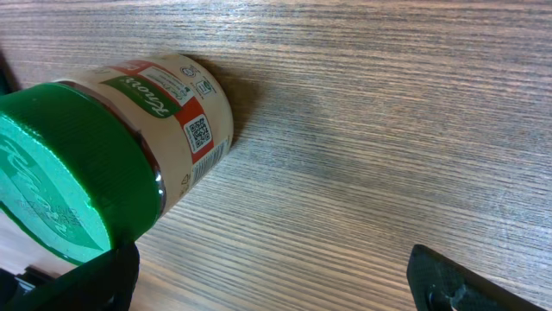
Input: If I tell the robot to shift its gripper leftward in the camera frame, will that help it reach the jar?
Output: Yes.
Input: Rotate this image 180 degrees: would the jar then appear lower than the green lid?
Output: Yes.
